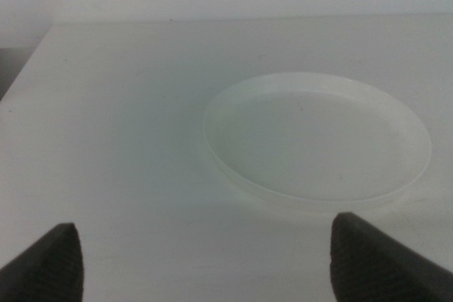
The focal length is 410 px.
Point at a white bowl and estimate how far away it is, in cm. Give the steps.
Pixel: (319, 138)
Edges: (204, 117), (428, 163)
Size in the image = √((428 - 204)² + (163 - 117)²) = 229 px
True size ≈ 19.1 cm
Depth = focal length × true size / size in the image = 410 × 19.1 / 229 = 34.2 cm
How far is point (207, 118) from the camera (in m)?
0.390
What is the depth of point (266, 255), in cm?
27.3
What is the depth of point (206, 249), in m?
0.278
